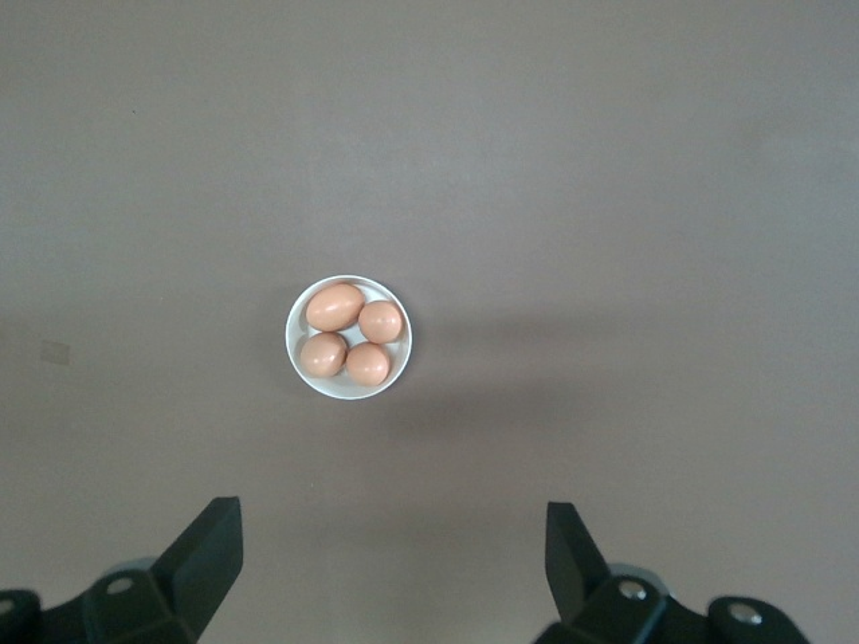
How wide must the gripper open to fit around the bowl at pixel (341, 388), in inches? No need to be exact. Say it as you would aloud.
=> five inches
I'm curious how wide the topmost egg at pixel (336, 307) is. I need it in inches. No need to be exact. Say it as you would aloud.
=> two inches
